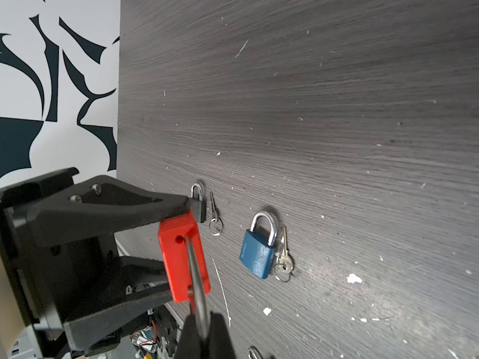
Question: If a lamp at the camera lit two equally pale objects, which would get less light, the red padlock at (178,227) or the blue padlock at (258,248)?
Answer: The blue padlock.

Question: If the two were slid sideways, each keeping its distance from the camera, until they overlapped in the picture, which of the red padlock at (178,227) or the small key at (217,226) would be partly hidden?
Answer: The small key.

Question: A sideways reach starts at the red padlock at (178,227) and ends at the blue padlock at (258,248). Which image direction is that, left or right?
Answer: Right.

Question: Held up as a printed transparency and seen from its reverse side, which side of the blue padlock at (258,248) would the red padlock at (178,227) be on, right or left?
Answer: Right.

